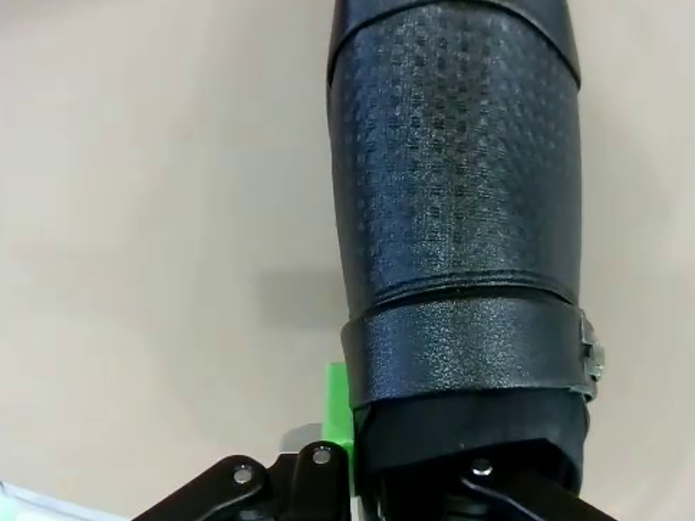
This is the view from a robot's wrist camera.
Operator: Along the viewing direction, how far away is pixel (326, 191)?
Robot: Around 19.9 cm.
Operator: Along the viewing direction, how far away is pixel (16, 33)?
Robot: Around 18.5 cm.
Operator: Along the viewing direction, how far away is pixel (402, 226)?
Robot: Around 11.3 cm.
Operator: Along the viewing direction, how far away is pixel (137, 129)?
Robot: Around 19.7 cm.
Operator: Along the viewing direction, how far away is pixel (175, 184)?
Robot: Around 20.3 cm.
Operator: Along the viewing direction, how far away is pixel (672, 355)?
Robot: Around 21.2 cm.
